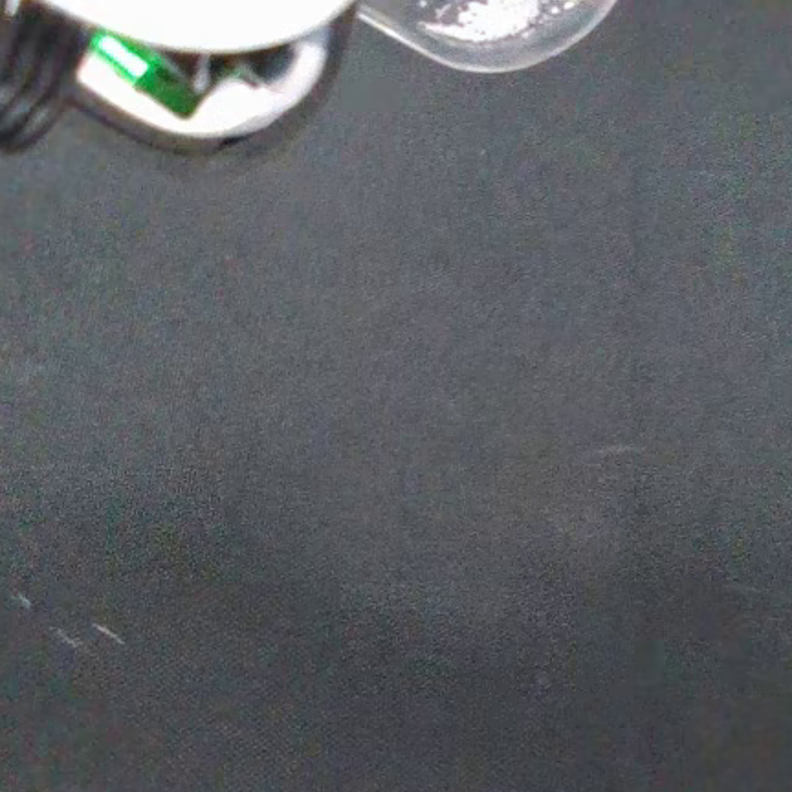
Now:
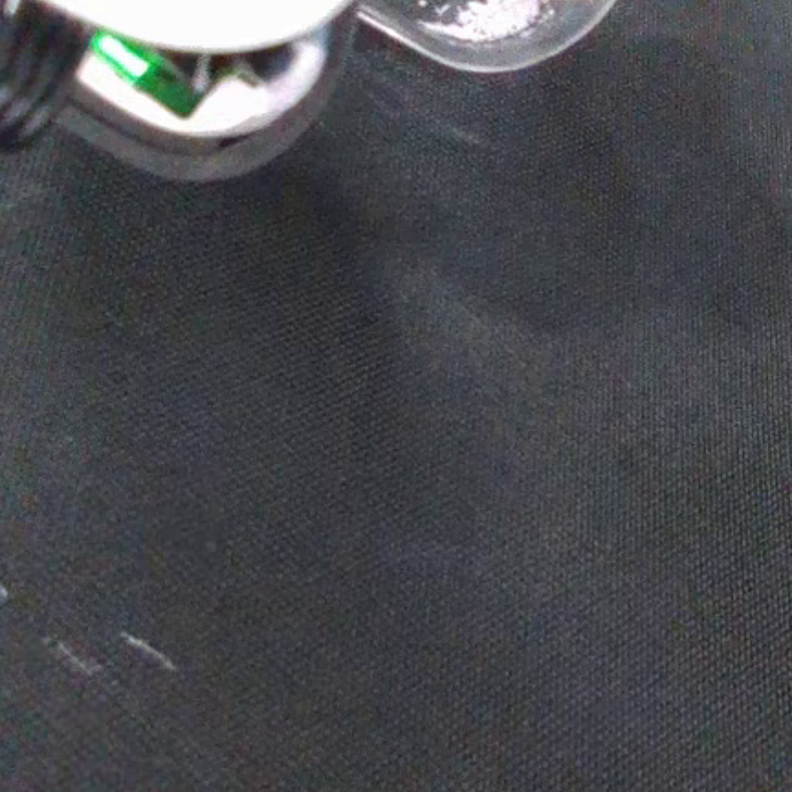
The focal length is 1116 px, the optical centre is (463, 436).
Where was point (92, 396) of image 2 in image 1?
[79, 489]
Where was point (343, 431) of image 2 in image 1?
[230, 503]
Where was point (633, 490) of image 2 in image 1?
[413, 532]
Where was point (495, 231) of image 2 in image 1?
[332, 371]
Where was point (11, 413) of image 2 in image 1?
[33, 500]
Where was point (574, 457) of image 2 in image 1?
[376, 513]
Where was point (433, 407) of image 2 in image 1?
[287, 486]
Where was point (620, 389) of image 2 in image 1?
[409, 469]
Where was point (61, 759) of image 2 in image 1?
[64, 695]
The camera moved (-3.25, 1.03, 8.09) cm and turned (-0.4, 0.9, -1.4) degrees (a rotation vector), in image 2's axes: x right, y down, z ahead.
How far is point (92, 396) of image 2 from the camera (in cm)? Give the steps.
Same point in image 1: (79, 489)
Lens distortion: small
With the camera's turn undone = (79, 489) rotated by (0.4, -0.9, 1.4) degrees = (58, 472)
Disparity in y = 472 − 396 = 76 px
Pixels from centre = 472 − 436 = 36 px
Depth = (focal length × move down − pixels from centre × move ahead) ÷ disparity = (1116 × 1.03 − 36 × 8.09) ÷ 76 = (1149.48 − 291.24) ÷ 76 = 858.24 ÷ 76 = 11.3 cm
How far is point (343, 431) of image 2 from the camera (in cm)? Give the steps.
Same point in image 1: (230, 503)
Lens distortion: small
With the camera's turn undone = (230, 503) rotated by (0.4, -0.9, 1.4) degrees = (210, 489)
Disparity in x = 210 − 343 = -133 px
Pixels from centre = 210 − 463 = -253 px
Depth = (focal length × move right − pixels from centre × move ahead) ÷ disparity = (1116 × (-3.25) − (-253) × 8.09) ÷ (-133) = (-3627 − (-2046.77)) ÷ (-133) = -1580.23 ÷ (-133) = 11.9 cm
